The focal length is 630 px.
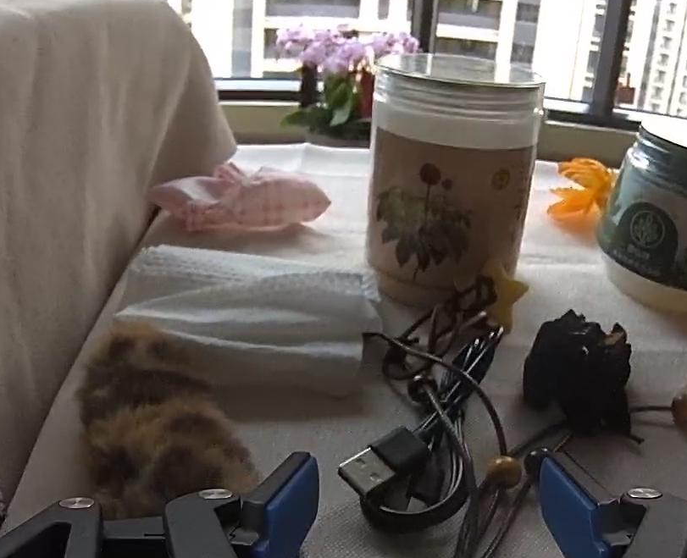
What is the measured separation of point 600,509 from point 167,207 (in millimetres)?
273

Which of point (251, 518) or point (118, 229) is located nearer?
point (251, 518)

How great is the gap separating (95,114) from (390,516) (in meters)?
0.211

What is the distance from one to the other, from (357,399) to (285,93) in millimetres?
2009

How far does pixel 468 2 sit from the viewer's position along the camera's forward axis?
2.038m

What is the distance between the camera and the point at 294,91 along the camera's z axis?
6.862 ft

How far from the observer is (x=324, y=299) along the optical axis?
0.227 m

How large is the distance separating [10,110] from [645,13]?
92.38 inches

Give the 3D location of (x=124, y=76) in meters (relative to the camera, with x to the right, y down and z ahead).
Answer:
(-0.111, -0.100, 0.291)

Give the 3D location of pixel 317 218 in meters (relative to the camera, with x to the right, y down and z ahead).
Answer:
(-0.014, -0.032, 0.340)

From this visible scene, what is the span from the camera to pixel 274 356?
0.215 m

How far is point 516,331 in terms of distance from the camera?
10.04 inches

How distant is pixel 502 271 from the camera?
258 millimetres

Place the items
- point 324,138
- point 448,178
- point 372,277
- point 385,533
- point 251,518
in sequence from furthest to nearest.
point 324,138
point 372,277
point 448,178
point 385,533
point 251,518

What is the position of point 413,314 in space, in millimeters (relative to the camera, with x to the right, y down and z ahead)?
(29, 15, 262)

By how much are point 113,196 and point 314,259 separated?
10.3cm

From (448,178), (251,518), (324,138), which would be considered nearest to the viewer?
(251,518)

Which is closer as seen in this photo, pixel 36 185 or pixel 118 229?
pixel 36 185

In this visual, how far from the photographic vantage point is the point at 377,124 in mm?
253

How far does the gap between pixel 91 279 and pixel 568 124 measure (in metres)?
2.118

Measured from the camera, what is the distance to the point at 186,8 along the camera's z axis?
207.6cm

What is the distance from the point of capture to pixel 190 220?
31.6cm

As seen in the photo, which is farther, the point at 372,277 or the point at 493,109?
the point at 372,277
